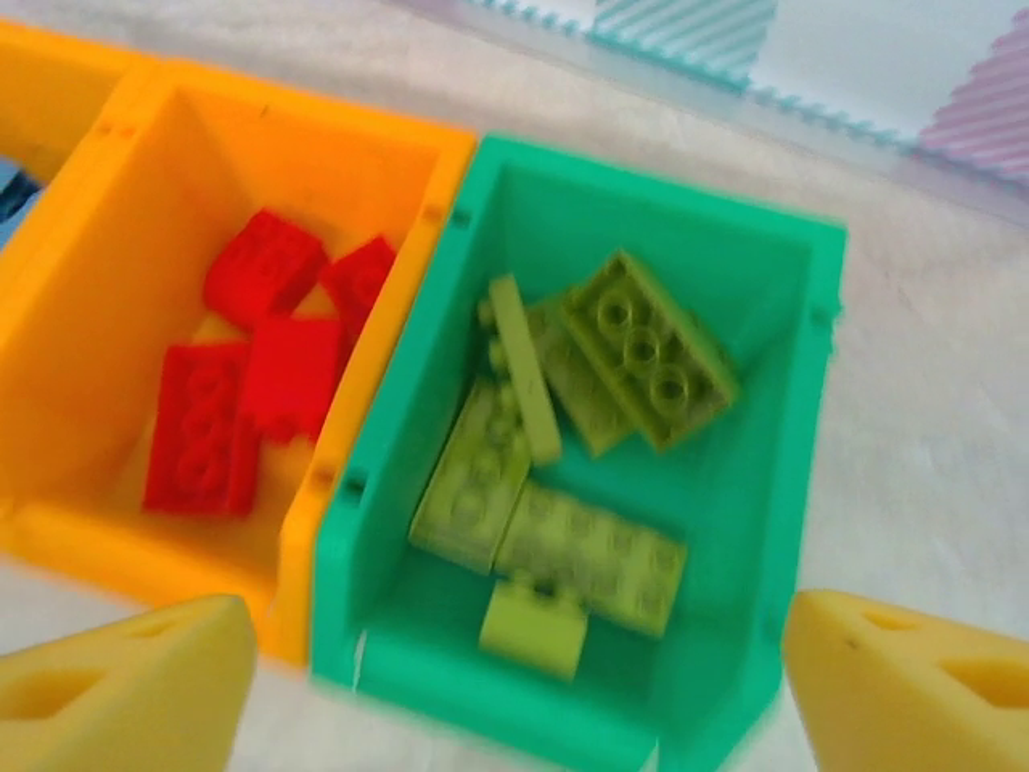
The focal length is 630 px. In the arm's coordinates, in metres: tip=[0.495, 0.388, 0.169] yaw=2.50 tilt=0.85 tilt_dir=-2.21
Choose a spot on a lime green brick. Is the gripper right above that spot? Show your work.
Lime green brick: at (566, 542)
Where the gripper would land: (515, 639)
Offset right in the image ≈ 0.018 m
Offset up in the image ≈ 0.032 m
Image right, in the arm's axes = (cos(yaw), sin(yaw)) = (cos(2.50), sin(2.50)) = (-0.801, 0.598)
Image up, in the arm's axes = (-sin(yaw), cos(yaw)) = (-0.598, -0.801)
Move = offset right × image right + offset up × image up = 0.018 × (-0.801, 0.598) + 0.032 × (-0.598, -0.801) = (-0.034, -0.015) m
Goal = tip + move = (0.495, 0.388) + (-0.034, -0.015) = (0.461, 0.373) m
Length of the move = √((-0.034)² + (-0.015)²) = 0.037 m
Lined up (within 0.02 m)? 0.037 ≥ 0.02, so no
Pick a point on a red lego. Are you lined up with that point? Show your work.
Red lego: at (262, 274)
Where the gripper would land: (515, 639)
Offset right in the image ≈ -0.102 m
Offset up in the image ≈ 0.138 m
Image right, in the arm's axes = (cos(yaw), sin(yaw)) = (cos(2.50), sin(2.50)) = (-0.801, 0.598)
Image up, in the arm's axes = (-sin(yaw), cos(yaw)) = (-0.598, -0.801)
Move = offset right × image right + offset up × image up = -0.102 × (-0.801, 0.598) + 0.138 × (-0.598, -0.801) = (-0.001, -0.172) m
Goal = tip + move = (0.495, 0.388) + (-0.001, -0.172) = (0.494, 0.216) m
Length of the move = √((-0.001)² + (-0.172)²) = 0.172 m
Lined up (within 0.02 m)? 0.172 ≥ 0.02, so no
